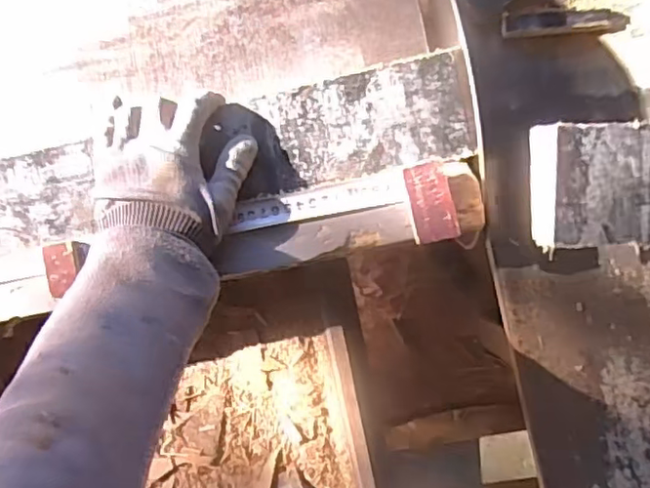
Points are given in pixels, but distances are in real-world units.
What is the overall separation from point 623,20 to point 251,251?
36.1 cm

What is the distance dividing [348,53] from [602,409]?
1.219ft

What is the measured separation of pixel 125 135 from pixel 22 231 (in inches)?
5.33

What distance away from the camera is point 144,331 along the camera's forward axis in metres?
0.38

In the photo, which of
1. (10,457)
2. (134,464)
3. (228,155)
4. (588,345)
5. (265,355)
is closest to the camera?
(10,457)

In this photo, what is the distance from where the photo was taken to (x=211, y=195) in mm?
452

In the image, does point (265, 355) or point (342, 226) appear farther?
point (265, 355)

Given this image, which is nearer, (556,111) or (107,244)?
(107,244)

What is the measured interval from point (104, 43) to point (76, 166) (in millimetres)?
132

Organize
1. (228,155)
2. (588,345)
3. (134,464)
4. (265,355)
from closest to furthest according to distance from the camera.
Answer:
(134,464), (228,155), (588,345), (265,355)

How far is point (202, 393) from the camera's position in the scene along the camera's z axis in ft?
1.97

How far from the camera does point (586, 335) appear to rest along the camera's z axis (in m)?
0.53

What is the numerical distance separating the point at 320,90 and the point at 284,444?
13.21 inches

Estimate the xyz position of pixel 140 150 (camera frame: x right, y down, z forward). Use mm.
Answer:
(-144, -72, 453)

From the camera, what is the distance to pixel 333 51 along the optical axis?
544 mm

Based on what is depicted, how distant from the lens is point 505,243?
0.54m

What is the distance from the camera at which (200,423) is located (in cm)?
59.7

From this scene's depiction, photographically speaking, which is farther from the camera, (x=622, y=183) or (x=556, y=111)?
(x=556, y=111)

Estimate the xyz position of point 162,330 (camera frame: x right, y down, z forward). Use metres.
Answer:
(-0.108, 0.057, 0.387)

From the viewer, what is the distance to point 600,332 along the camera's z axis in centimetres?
53.3

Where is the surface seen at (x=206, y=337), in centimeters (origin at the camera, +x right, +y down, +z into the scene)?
(-12.3, 9.5, 60.5)

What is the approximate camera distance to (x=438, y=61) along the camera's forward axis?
49.0cm

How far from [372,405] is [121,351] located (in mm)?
668
